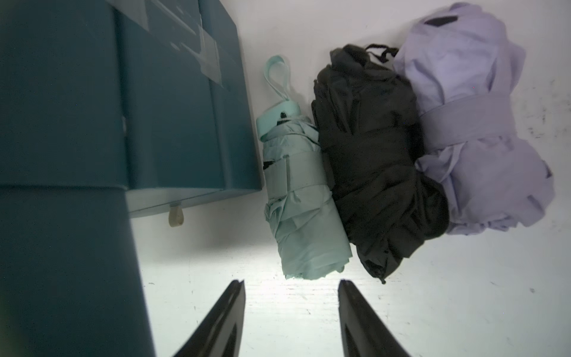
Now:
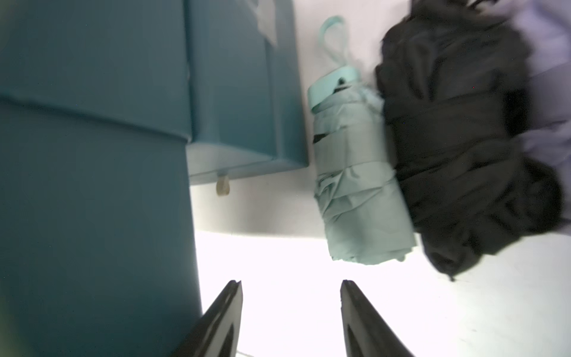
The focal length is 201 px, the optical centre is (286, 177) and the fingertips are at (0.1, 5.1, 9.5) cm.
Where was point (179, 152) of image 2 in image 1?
[118, 200]
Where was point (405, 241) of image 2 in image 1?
[342, 254]
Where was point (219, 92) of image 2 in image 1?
[160, 138]
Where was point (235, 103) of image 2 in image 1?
[178, 145]
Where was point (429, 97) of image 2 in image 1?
[350, 131]
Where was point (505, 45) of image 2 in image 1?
[397, 93]
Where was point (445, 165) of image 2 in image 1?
[366, 187]
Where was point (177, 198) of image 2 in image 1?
[119, 245]
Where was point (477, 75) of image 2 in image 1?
[381, 114]
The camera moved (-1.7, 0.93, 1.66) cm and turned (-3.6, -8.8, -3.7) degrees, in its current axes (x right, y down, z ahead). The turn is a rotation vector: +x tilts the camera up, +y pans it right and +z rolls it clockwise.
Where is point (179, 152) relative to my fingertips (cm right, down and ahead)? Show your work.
Same point in image 1: (118, 200)
Lens distortion: small, but non-square pixels can throw off triangulation
Depth by eye ~ 8.2 cm
Right of the camera = (x - centre x) * depth / focal length = (179 - 286) * 8.2 / 201 = -4.4 cm
Down from the camera = (y - centre y) * depth / focal length = (152 - 177) * 8.2 / 201 = -1.0 cm
From the fingertips = (right, down, depth) - fingertips = (-4.4, -1.0, 8.2) - (0.1, 5.1, 9.5) = (-4.5, -6.1, -1.3) cm
Would closing now pinch that exact spot? no
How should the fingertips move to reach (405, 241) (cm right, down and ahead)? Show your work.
Same point in image 1: (342, 254)
Lens distortion: small
Corrected for the turn = (342, 254) rotated by (3.6, 8.8, 3.7) degrees = (370, 248)
Shift in x = 370 - 405 = -35 px
Pixels from centre = 370 - 286 = 84 px
Depth = (focal length * move right - pixels from centre * move ahead) / shift = (201 * (-1.7) - 84 * 1.66) / (-35) = (-341.7 - 139.44) / (-35) = -481.14 / (-35) = 13.7 cm
Right of the camera ~ 8.1 cm
Down from the camera ~ 4.0 cm
From the fingertips = (right, down, depth) - fingertips = (8.1, 4.0, 13.7) - (0.1, 5.1, 9.5) = (8.0, -1.1, 4.2) cm
Would closing now pinch that exact spot? no
